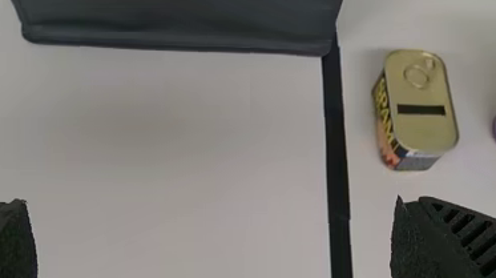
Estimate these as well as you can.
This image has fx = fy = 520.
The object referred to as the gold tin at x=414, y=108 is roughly 11 centimeters long.
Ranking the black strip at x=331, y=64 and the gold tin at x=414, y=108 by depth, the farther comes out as the black strip.
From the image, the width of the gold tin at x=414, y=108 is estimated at 6 centimeters.
